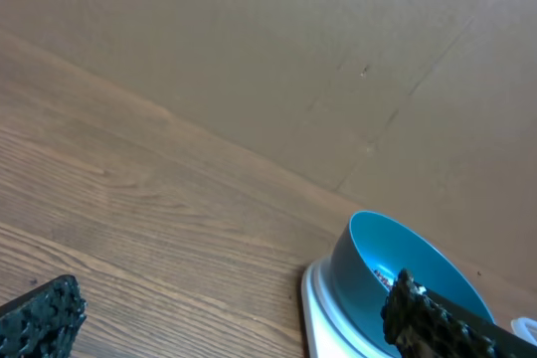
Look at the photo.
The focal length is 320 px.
**Question:** Robot, how far forward along the gripper's pointing direction is the blue bowl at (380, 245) from your fingertips? (Unit: inches) A rough figure will do.
**Answer:** 10 inches.

**Question:** Tell me whether the blue bowl is left or right of the end effector.
**Answer:** Right.

